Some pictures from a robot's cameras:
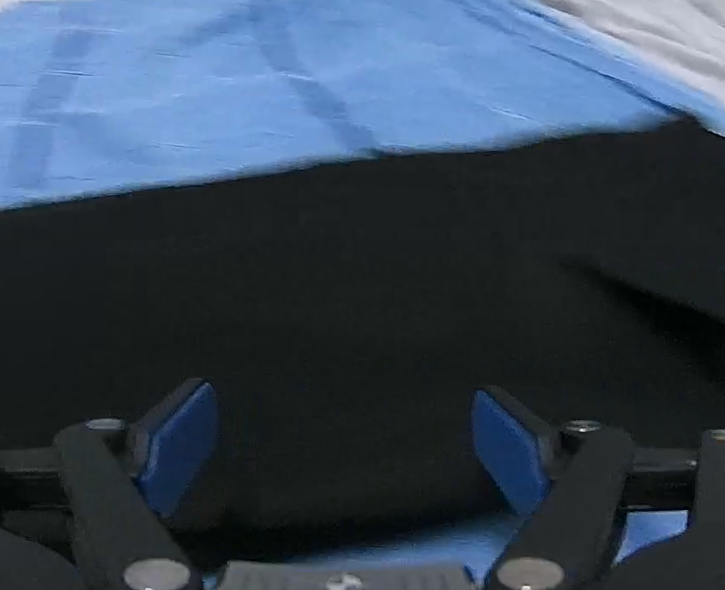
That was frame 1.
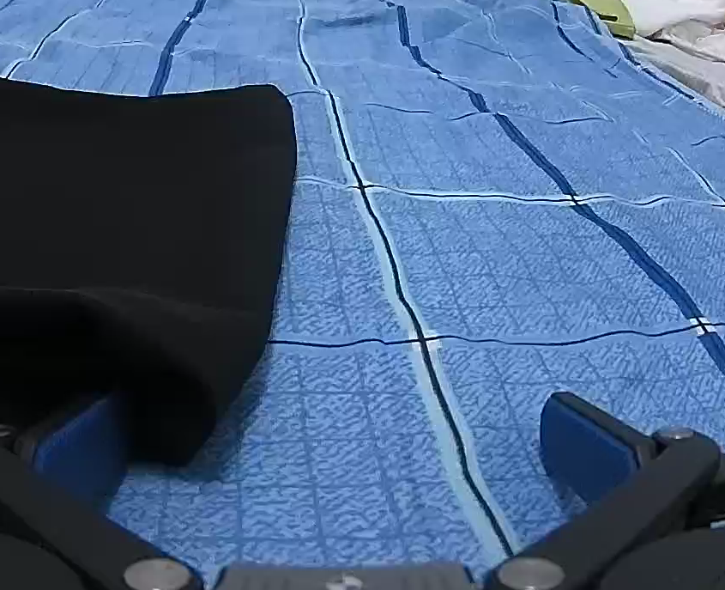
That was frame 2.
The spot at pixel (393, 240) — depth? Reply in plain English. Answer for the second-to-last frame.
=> The distance from the camera to the spot at pixel (393, 240) comes out to 277 mm.
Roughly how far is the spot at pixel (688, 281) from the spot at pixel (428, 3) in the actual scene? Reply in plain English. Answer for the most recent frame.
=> The spot at pixel (688, 281) and the spot at pixel (428, 3) are 521 mm apart.
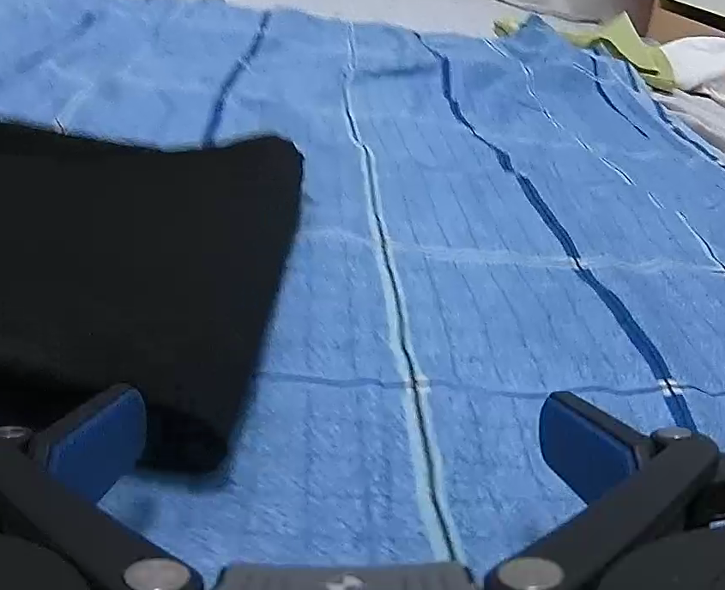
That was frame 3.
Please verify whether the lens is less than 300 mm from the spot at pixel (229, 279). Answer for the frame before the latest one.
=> yes
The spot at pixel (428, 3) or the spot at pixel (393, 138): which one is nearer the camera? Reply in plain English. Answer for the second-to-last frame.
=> Of the spot at pixel (428, 3) and the spot at pixel (393, 138), the lower depth value goes to the spot at pixel (393, 138).
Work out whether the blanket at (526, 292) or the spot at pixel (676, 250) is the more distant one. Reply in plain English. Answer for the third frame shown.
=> For the blanket at (526, 292) versus the spot at pixel (676, 250), the deeper object is the spot at pixel (676, 250).
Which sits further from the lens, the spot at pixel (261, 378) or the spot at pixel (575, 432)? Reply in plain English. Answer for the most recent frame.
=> Given the spot at pixel (575, 432) and the spot at pixel (261, 378), the farther one from the lens is the spot at pixel (261, 378).
